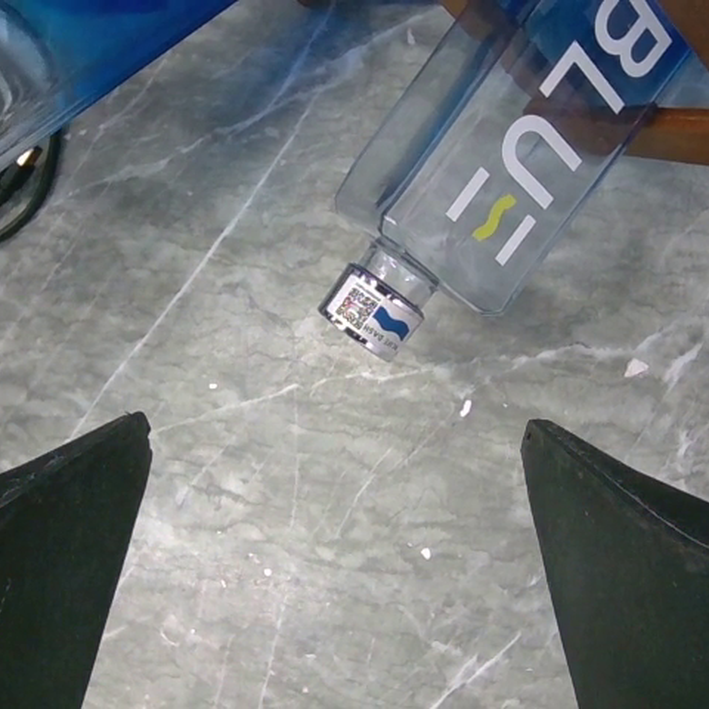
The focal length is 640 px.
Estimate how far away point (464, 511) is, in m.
0.288
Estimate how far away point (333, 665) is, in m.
0.297
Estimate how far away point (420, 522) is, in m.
0.293
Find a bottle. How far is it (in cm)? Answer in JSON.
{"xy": [526, 104], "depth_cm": 19.9}
